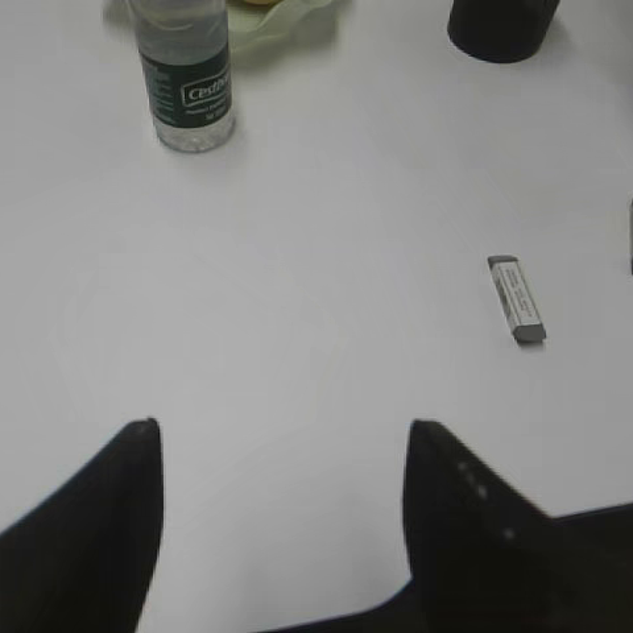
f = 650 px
Would the fingertips move past the bottle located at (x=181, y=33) with the gripper advancing 20 centimeters? Answer: no
what side of the bottle is the gripper on, horizontally speaking, in this image? Answer: right
